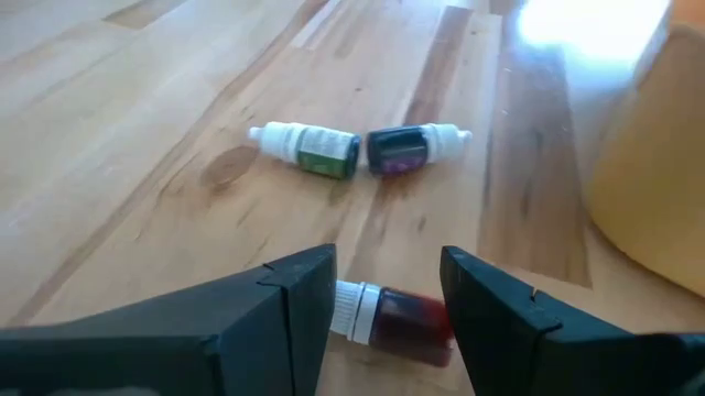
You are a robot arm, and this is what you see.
Operator: Depth reading at the red-filled bottle at [399, 314]? Use m.
Robot: 0.106
Operator: How much up or down, in end-effector terms, separates the jaws' aim from the red-filled bottle at [399, 314]? Use m.
Robot: 0.013 down
